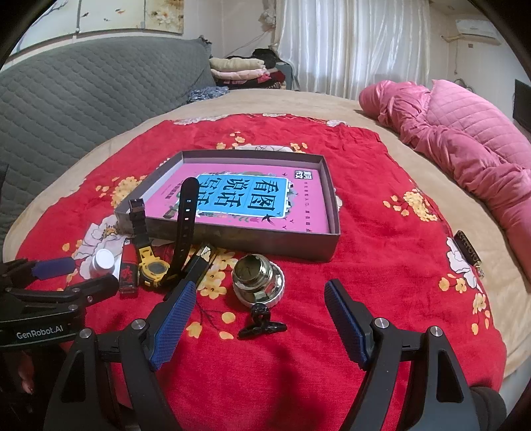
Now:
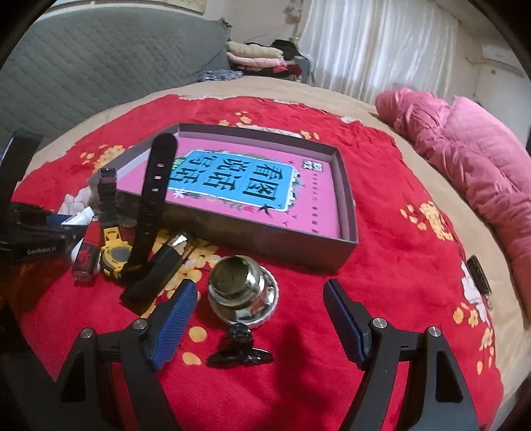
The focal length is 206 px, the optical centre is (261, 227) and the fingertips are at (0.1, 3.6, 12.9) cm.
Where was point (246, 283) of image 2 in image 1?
[260, 272]
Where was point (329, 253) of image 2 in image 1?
[321, 245]
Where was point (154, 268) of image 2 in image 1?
[188, 275]
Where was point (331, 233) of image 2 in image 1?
[322, 230]
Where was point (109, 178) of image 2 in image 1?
[138, 207]
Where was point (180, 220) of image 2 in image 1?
[202, 235]
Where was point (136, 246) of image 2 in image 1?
[174, 260]
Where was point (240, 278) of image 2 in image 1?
[254, 270]
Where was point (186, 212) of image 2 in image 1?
[205, 229]
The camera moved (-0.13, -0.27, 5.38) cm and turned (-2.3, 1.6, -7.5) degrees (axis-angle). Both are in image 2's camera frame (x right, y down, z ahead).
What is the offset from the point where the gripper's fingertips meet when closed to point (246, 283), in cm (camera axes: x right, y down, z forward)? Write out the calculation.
Match in image 1: (260, 272)
Lens distortion: too large to triangulate
Estimated depth ~ 11.5 cm
Right of the camera ~ -0.9 cm
Down from the camera ~ 3.3 cm
From the fingertips = (right, down, depth) - fingertips = (-0.9, 3.3, 11.5) - (0.1, 3.6, 12.9) = (-1.0, -0.3, -1.4) cm
Is that point where the fingertips would close? yes
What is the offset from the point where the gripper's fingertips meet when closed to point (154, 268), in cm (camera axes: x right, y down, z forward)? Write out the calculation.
Match in image 1: (188, 275)
Lens distortion: too large to triangulate
Estimated depth ~ 14.4 cm
Right of the camera ~ -8.4 cm
Down from the camera ~ 3.3 cm
From the fingertips = (right, down, depth) - fingertips = (-8.4, 3.3, 14.4) - (0.1, 3.6, 12.9) = (-8.5, -0.3, 1.5) cm
Is that point where the fingertips would close? no
